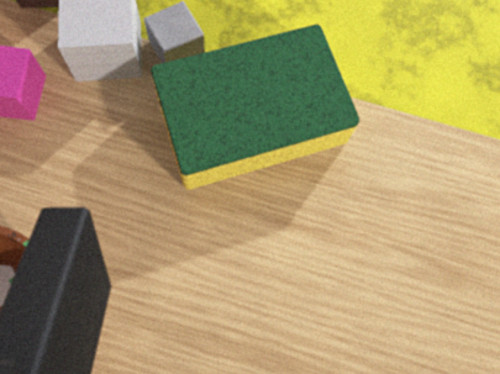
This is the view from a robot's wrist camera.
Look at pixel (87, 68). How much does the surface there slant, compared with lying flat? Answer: About 90 deg.
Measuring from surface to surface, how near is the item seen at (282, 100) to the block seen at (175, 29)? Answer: About 1 centimetre.
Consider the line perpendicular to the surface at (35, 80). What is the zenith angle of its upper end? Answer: About 90 deg.
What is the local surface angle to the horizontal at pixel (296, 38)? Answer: About 0 deg.
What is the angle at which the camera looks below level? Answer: About 73 deg.
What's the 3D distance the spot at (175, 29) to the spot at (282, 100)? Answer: About 8 centimetres.
